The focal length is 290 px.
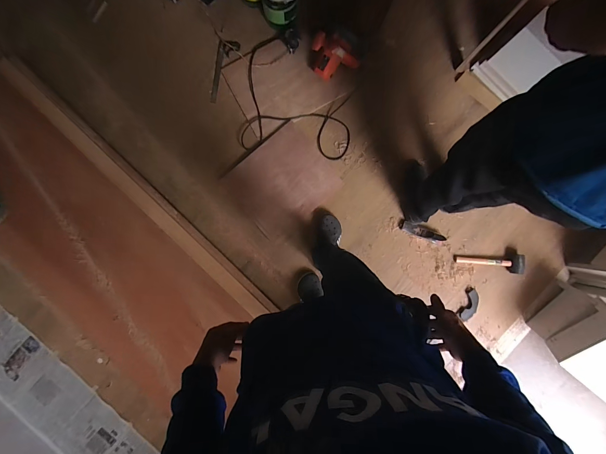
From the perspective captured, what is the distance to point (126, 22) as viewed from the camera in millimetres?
1398

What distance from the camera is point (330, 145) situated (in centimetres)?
141.7

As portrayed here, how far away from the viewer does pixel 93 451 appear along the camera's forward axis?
1.421 m

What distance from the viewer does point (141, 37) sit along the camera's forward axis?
1.411 metres

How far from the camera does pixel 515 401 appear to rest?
1.406 ft

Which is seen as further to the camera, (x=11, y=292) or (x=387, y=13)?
(x=11, y=292)

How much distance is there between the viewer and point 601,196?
491 mm

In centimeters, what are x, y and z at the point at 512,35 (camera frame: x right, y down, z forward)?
(86.4, -79.2, 120.3)

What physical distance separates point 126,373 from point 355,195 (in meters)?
1.431

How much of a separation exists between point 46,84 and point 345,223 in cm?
157.4

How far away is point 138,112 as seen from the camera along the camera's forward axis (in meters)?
1.434

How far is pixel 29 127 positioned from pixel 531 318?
8.494ft

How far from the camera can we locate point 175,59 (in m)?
1.422

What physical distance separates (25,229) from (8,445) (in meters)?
0.961

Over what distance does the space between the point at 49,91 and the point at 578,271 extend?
265.8 centimetres

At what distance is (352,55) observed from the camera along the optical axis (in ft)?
4.280

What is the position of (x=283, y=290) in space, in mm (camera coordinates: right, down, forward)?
(-95, 310, 1426)

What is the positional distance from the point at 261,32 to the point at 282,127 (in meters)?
0.440

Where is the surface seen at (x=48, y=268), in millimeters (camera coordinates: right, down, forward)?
(-1264, 205, 1441)
